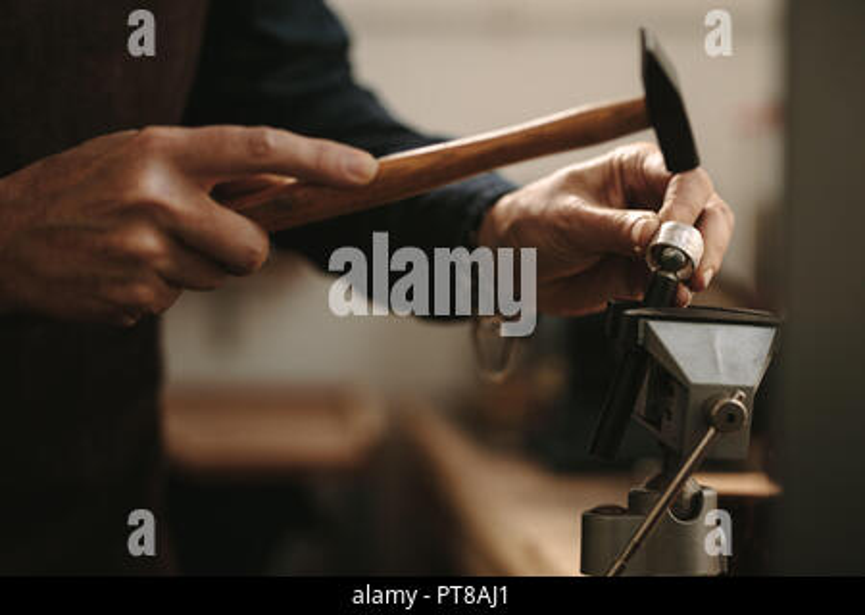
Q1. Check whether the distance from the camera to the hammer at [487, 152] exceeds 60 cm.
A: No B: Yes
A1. B

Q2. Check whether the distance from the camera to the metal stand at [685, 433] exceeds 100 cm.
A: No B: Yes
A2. A

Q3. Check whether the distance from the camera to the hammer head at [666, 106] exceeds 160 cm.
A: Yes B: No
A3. B

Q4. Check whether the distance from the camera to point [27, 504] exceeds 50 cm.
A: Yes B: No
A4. A

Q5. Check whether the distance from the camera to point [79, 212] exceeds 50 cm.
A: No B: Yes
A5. B

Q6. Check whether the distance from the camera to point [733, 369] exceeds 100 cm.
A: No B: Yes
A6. A

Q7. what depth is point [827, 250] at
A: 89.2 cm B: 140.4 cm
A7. A

